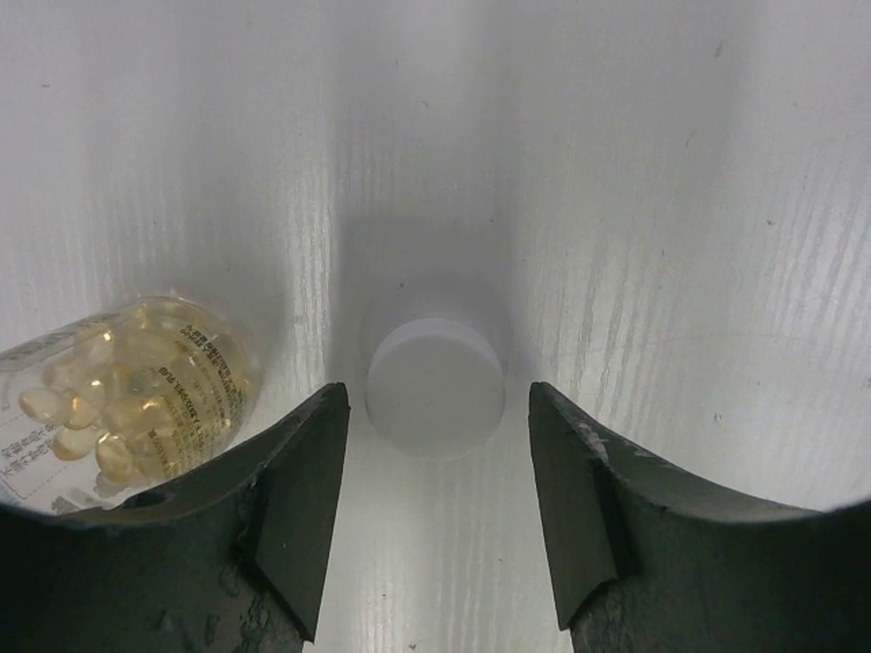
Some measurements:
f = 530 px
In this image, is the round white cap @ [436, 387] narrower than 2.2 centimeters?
no
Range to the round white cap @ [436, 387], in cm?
14.4
